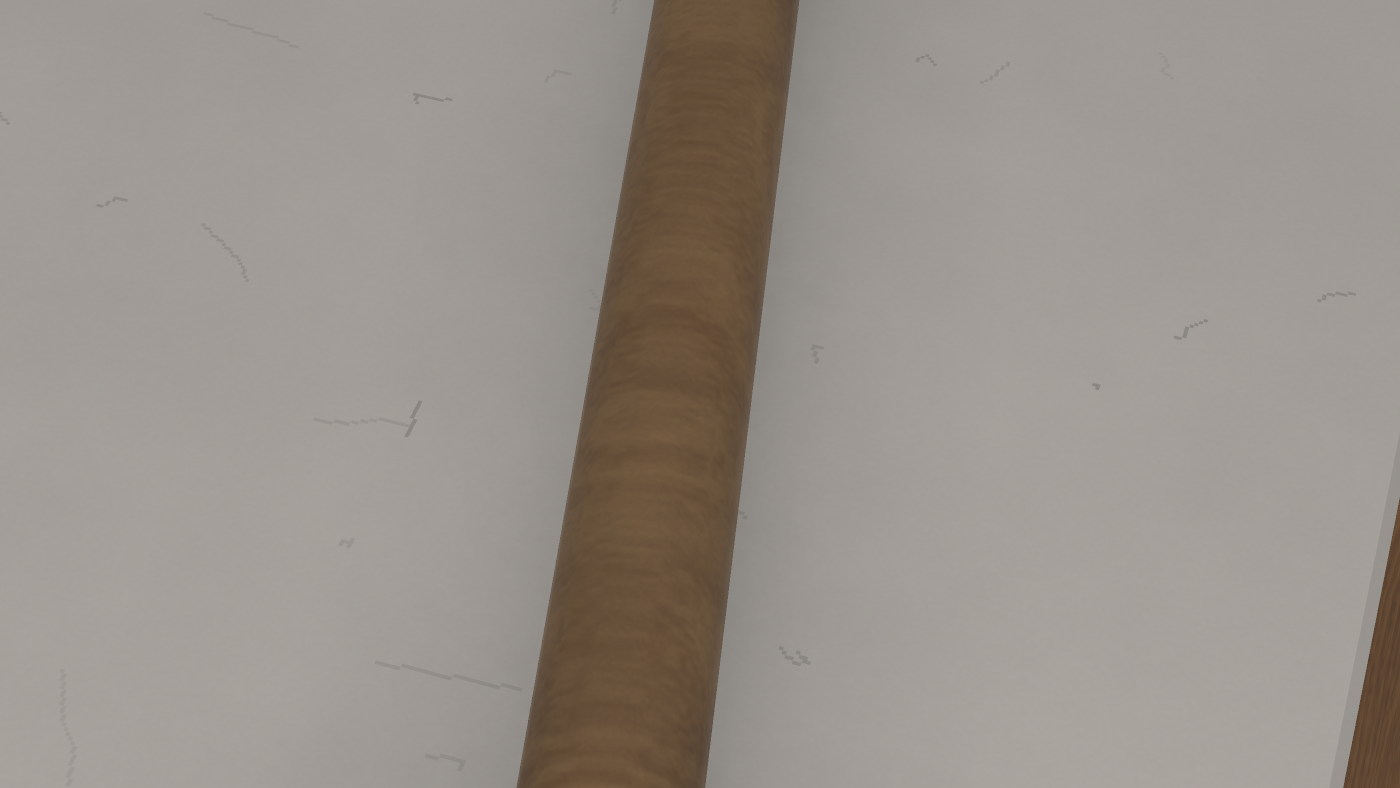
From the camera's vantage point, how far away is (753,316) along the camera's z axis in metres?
0.416

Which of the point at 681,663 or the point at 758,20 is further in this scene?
the point at 758,20

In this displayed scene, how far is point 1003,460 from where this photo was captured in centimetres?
42.1

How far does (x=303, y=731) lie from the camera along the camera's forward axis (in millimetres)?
386

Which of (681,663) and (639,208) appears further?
(639,208)

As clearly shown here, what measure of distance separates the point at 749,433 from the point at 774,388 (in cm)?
1.0

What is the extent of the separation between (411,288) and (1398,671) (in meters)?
1.026

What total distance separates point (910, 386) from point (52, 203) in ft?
0.482

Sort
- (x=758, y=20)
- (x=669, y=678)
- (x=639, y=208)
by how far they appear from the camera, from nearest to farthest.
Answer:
(x=669, y=678), (x=639, y=208), (x=758, y=20)

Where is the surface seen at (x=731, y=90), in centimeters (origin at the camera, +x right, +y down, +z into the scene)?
(0.5, -4.9, 44.0)

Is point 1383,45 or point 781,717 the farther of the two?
point 1383,45

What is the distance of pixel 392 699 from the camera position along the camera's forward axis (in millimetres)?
390

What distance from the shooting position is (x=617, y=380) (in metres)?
0.399

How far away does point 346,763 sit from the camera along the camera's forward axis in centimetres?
38.2

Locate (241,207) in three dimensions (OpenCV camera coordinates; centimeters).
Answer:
(-7.7, -3.1, 45.7)

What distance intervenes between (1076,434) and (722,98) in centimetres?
7.8

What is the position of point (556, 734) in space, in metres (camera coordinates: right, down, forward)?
(-0.019, 0.045, 0.357)

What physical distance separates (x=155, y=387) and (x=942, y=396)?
124 mm

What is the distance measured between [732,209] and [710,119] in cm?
1.9

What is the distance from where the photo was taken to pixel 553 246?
0.451 m

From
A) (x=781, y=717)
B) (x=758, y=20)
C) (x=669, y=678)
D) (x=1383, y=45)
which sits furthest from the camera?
(x=1383, y=45)

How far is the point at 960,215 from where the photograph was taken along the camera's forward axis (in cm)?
45.7

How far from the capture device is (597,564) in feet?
1.231
